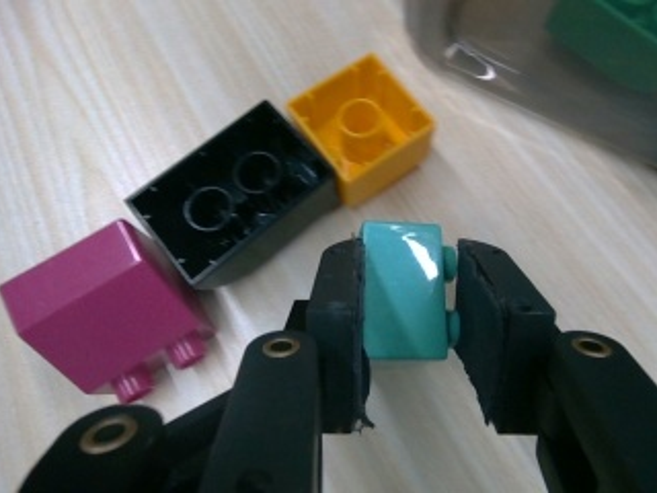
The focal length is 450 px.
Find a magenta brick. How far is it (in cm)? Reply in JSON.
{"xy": [103, 302], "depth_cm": 10.5}
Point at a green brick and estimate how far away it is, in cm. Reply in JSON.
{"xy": [645, 25], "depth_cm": 13.2}
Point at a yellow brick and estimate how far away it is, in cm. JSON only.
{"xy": [362, 124], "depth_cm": 13.3}
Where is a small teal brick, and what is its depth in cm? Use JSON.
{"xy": [399, 282], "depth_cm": 10.1}
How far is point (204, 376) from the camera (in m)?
0.127
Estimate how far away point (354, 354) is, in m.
0.075
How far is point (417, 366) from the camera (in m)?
0.128
